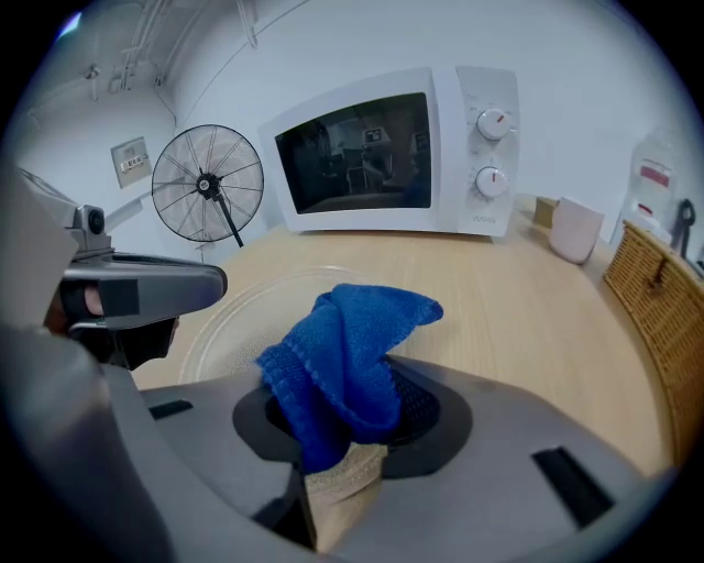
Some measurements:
Tell me the distance from the viewpoint to the blue cloth located at (347, 353). Answer in mm. Roughly is fine.
=> 88 mm
Roughly how far is point (374, 168) from the blue cloth located at (347, 353) in the actual scene (mm)? Roughly is fine.
=> 261 mm
Please give distance of point (303, 145) from point (501, 315). Answer in mm. Roughly is fine.
=> 378 mm
Given point (303, 145) and point (501, 315), return the one farther from the camera.
=> point (303, 145)
Estimate the camera's range to point (298, 233). Answer in mm. Roughly is fine.
=> 406 mm
Work out which of point (420, 191) and point (226, 319) is closer to the camera.
=> point (226, 319)
Give the depth of point (374, 168) relative to the camera. Answer in mm. Roughly is fine.
=> 236 mm
